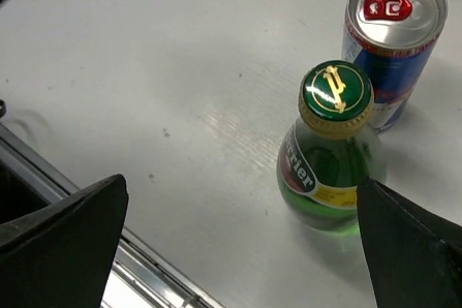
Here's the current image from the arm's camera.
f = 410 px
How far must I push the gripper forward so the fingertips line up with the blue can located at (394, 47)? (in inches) Roughly 3.5 in ahead of the tips.
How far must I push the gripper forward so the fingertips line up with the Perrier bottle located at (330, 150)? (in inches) Roughly 1.2 in ahead of the tips.
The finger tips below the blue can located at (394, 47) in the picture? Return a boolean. True.
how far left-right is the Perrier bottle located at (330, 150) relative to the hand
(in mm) I'd say 38 mm to the right.
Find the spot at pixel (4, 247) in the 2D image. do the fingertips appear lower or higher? The fingertips are higher in the 2D image.
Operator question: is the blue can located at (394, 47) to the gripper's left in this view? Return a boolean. False
